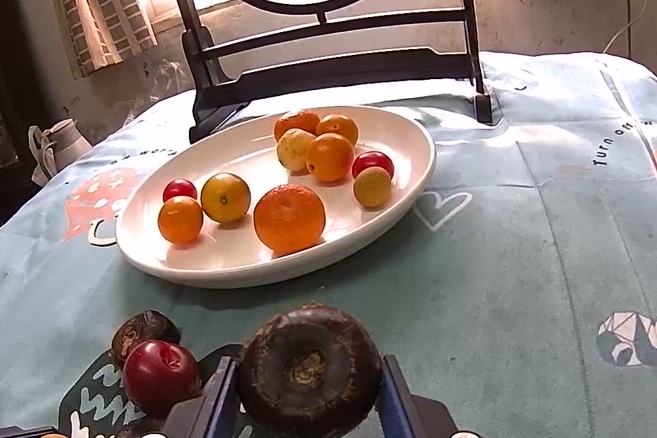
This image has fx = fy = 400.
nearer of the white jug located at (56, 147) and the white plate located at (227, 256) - The white plate
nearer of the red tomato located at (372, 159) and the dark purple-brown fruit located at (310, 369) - The dark purple-brown fruit
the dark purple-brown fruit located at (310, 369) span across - 0.039 m
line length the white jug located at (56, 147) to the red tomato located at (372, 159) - 1.000 m
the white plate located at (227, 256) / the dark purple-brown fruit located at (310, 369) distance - 0.176 m
